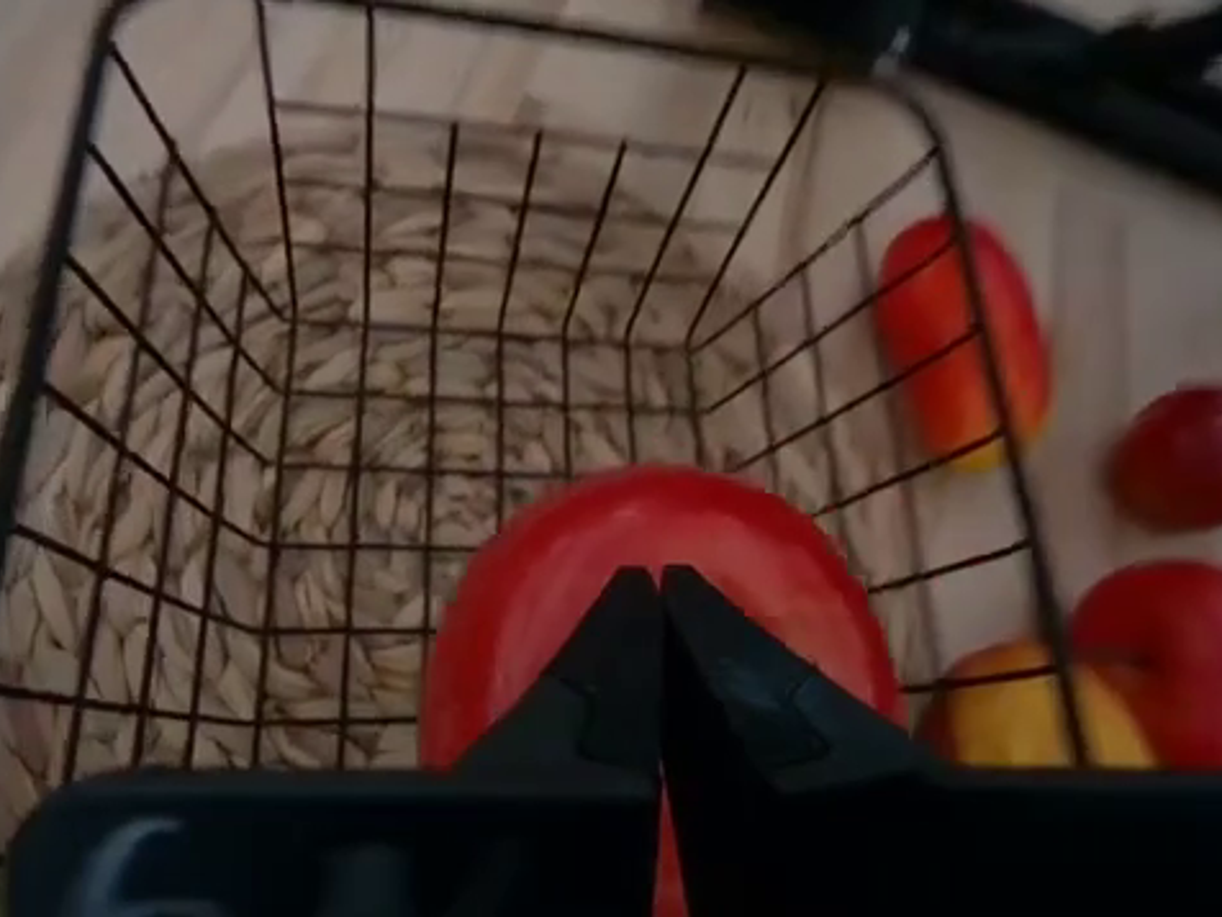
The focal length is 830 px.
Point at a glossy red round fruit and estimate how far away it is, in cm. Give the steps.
Position in the image: (1205, 458)
Edge pixels: (1205, 386), (1205, 527)
Size in the image = 527 - 386 = 141 px
True size ~ 6.1 cm
Depth = focal length * true size / size in the image = 830 * 6.1 / 141 = 35.9 cm
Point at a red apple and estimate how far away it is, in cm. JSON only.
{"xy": [1192, 638], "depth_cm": 28.5}
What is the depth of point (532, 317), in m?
0.336
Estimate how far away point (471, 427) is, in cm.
31.3
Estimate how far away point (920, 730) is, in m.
0.302
